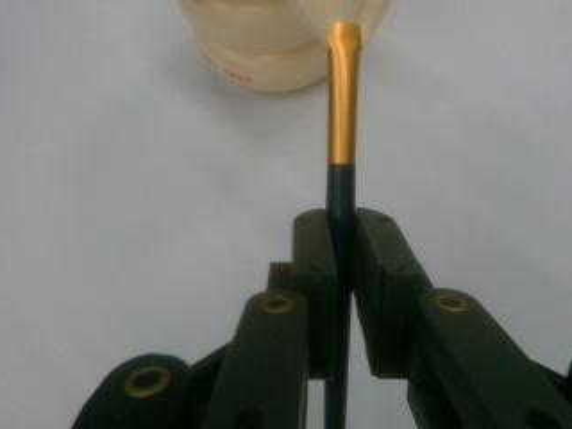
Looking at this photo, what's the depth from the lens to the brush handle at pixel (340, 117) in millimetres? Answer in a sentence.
From where the picture was taken, the brush handle at pixel (340, 117) is about 81mm away.

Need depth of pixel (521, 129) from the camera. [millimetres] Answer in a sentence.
The distance from the camera to pixel (521, 129) is 215mm.

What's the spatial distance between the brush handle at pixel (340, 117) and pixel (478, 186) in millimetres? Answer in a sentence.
A string stretched from the brush handle at pixel (340, 117) to pixel (478, 186) would measure 156mm.

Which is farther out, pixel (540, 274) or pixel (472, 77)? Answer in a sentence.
In terms of distance to the camera, between pixel (540, 274) and pixel (472, 77) the larger belongs to pixel (472, 77).

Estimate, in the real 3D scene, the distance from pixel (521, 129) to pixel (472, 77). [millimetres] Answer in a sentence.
Pixel (472, 77) lies at a distance from pixel (521, 129) of about 43mm.

